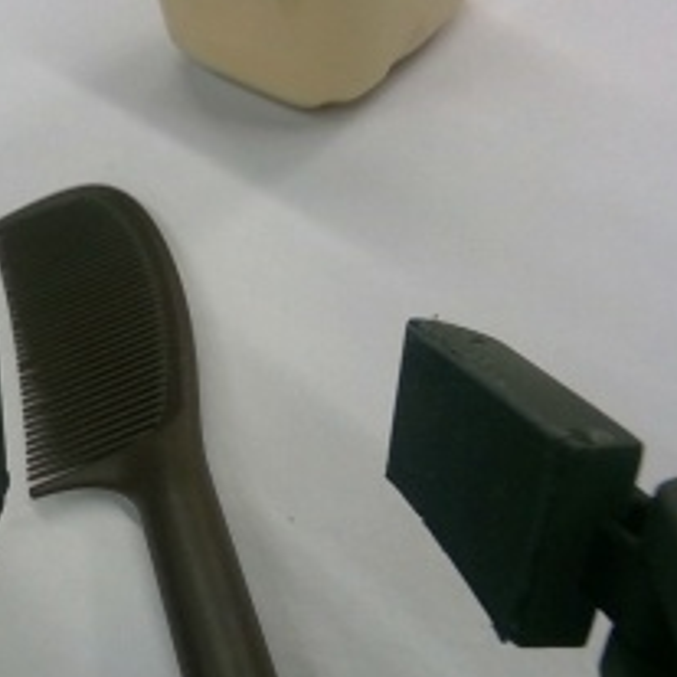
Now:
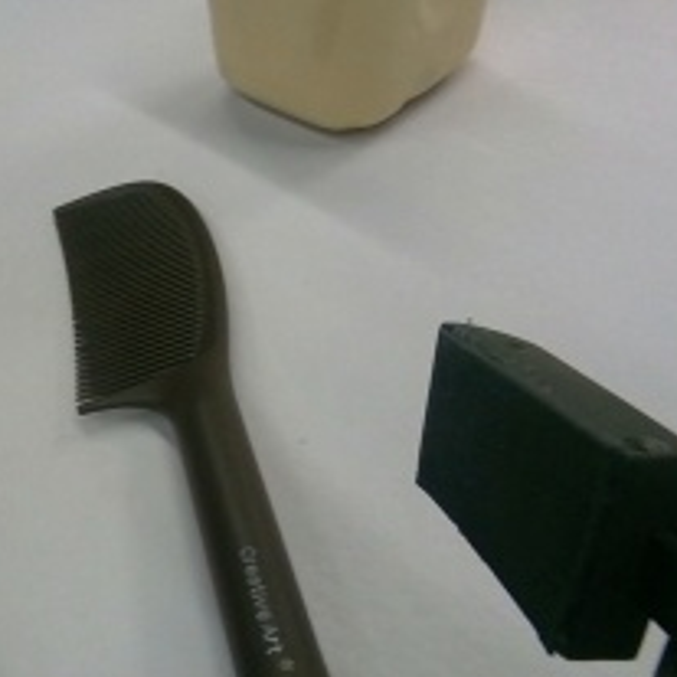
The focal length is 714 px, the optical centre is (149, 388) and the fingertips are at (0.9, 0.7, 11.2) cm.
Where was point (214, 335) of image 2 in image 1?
[182, 393]
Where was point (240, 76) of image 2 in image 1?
[195, 45]
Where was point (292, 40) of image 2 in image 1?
[254, 7]
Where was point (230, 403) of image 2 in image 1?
[204, 481]
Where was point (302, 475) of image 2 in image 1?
[289, 565]
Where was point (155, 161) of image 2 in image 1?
[103, 155]
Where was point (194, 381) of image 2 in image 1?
[161, 458]
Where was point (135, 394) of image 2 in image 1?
[96, 470]
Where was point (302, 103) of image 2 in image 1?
[270, 75]
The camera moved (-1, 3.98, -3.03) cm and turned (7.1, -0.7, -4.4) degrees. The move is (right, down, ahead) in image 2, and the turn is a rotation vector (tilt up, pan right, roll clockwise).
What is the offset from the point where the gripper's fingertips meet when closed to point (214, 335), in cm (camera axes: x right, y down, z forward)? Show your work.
Match in image 1: (182, 393)
Lens distortion: small
With the camera's turn undone = (182, 393) rotated by (-7.1, 0.7, 4.4) degrees = (187, 485)
Shift in y = 485 − 335 = 150 px
Pixels from centre = 485 − 388 = 97 px
Depth = (focal length × move down − pixels from centre × move ahead) ÷ shift = (714 × 3.98 − 97 × (-3.03)) ÷ 150 = (2841.72 − (-293.91)) ÷ 150 = 3135.63 ÷ 150 = 20.9 cm
Right of the camera = (x − centre x) × depth ÷ focal length = (214 − 149) × 20.9 ÷ 714 = 1.9 cm
Down from the camera = (y − centre y) × depth ÷ focal length = (335 − 388) × 20.9 ÷ 714 = -1.6 cm
Offset = (right, down, depth) − fingertips = (1.9, -1.6, 20.9) − (0.9, 0.7, 11.2) = (1.0, -2.3, 9.7) cm
If I closed now, would that point be between the fingertips? no
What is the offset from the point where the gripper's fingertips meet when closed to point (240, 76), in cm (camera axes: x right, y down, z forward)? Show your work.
Match in image 1: (195, 45)
Lens distortion: small
With the camera's turn undone = (195, 45) rotated by (-7.1, 0.7, 4.4) degrees = (223, 152)
Shift in y = 152 − 76 = 76 px
Pixels from centre = 152 − 388 = -236 px
Depth = (focal length × move down − pixels from centre × move ahead) ÷ shift = (714 × 3.98 − (-236) × (-3.03)) ÷ 76 = (2841.72 − 715.08) ÷ 76 = 2126.64 ÷ 76 = 28.0 cm
Right of the camera = (x − centre x) × depth ÷ focal length = (240 − 149) × 28.0 ÷ 714 = 3.6 cm
Down from the camera = (y − centre y) × depth ÷ focal length = (76 − 388) × 28.0 ÷ 714 = -12.2 cm
Offset = (right, down, depth) − fingertips = (3.6, -12.2, 28.0) − (0.9, 0.7, 11.2) = (2.7, -12.9, 16.8) cm
If I closed now, would that point be between the fingertips? no
